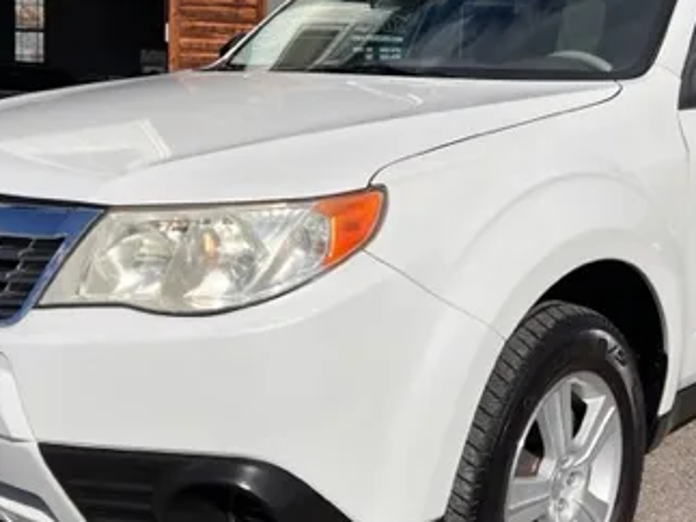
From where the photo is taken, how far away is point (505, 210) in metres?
2.25

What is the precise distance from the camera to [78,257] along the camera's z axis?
2.04 m

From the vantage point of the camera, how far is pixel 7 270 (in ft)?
7.01

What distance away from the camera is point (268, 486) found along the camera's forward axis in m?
1.98

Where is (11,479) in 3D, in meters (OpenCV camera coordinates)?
(-0.65, 0.42, 2.18)

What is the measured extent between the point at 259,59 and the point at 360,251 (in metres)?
1.92

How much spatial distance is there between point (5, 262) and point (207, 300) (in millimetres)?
442

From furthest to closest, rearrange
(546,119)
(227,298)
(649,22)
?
(649,22) > (546,119) > (227,298)

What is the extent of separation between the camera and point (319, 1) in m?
3.90

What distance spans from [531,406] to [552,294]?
0.98 ft

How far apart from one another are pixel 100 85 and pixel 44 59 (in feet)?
44.9

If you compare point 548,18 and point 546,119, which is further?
point 548,18

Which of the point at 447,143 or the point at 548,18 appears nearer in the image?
the point at 447,143

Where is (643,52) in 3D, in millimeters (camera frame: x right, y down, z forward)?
(774, -545, 2891)

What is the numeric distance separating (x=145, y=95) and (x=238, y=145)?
0.92 m

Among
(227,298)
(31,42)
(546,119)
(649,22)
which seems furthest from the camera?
(31,42)

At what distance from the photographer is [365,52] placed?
3.34 meters

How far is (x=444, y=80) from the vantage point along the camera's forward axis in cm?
292

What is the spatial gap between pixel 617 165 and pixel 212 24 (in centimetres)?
763

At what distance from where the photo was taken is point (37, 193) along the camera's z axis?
6.95ft

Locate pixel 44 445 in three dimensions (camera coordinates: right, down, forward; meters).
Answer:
(-0.55, 0.33, 2.06)

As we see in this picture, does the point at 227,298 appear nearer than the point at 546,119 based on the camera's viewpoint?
Yes

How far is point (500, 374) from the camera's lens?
7.32 ft
